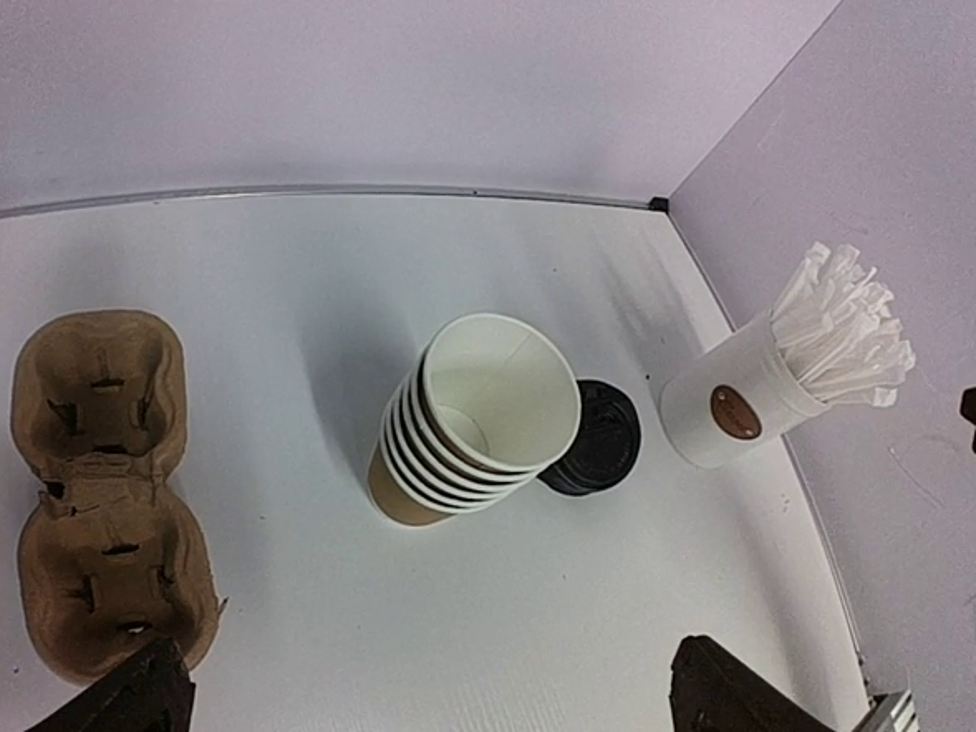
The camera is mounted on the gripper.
Q: distance gripper fingertips→the brown pulp cup carrier at (x=113, y=553)? Roughly is fine. Say it as you would aloud.
A: eleven inches
Q: Tell me if the brown logo at (x=733, y=413) is further right than the fingers. Reply YES or NO.
A: YES
Q: How far off are the gripper fingertips from the top cup at (x=501, y=393)? Roughly is fine. Say it as you would aloud.
A: ten inches
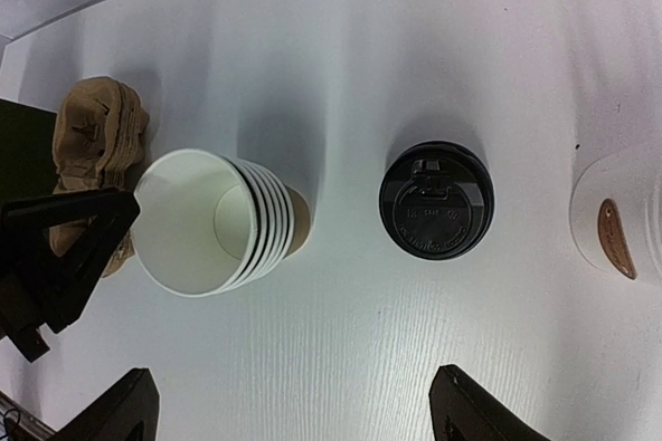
Q: distance gripper fingertips→the round black domed plastic lid at (x=436, y=189)? Roughly is fine. Say it as you would aloud.
A: eight inches
Q: Tell me if the cup at (x=183, y=239) is further right than the fingers. Reply YES or NO.
A: NO
Q: How far off are the gripper fingertips from the brown logo at (x=611, y=233)? Roughly is fine. Say it as you would aloud.
A: nine inches
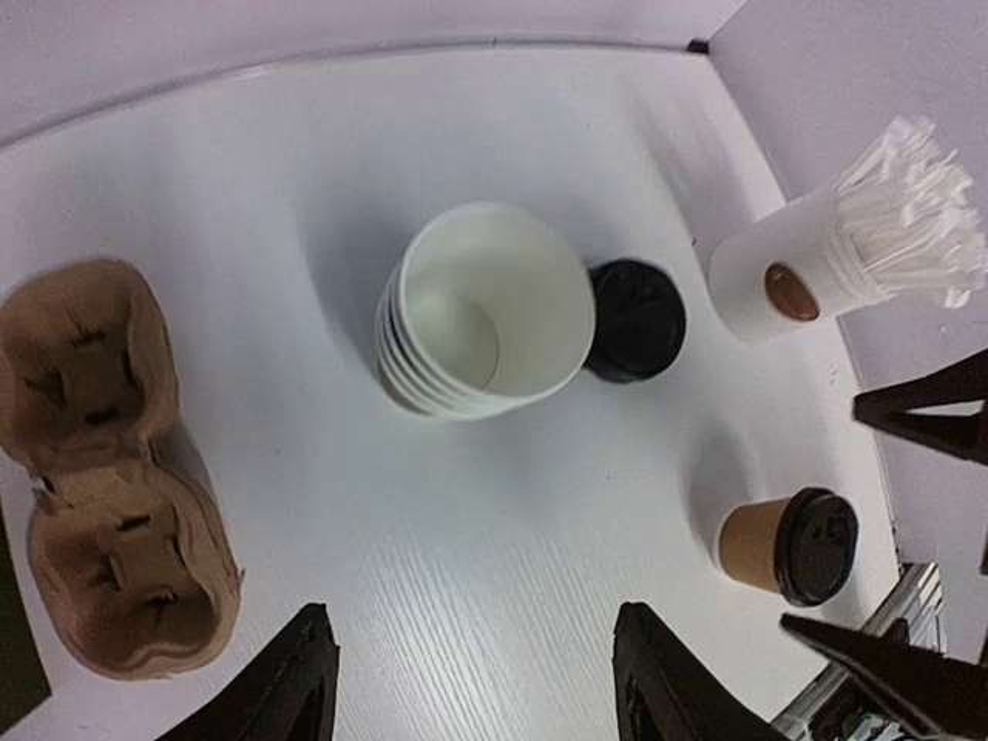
Q: distance gripper fingertips→the cup at (x=791, y=547)? Roughly is fine. Say it as you would aloud.
A: twelve inches
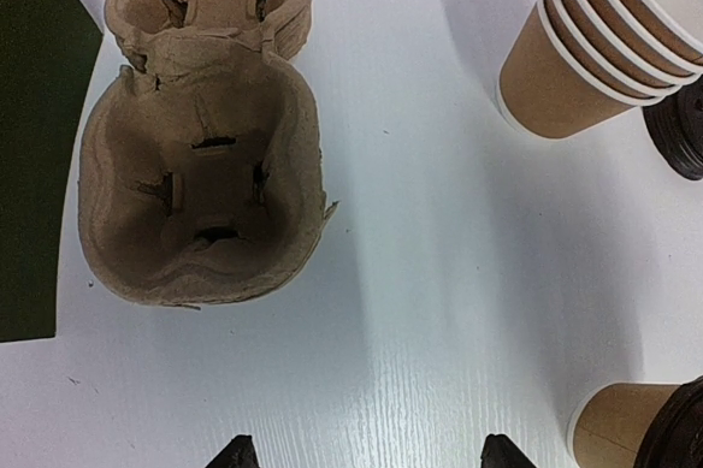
Q: distance gripper fingertips→the round black domed plastic lid at (x=696, y=124)? Roughly is fine. Say it as you would aloud.
A: twelve inches
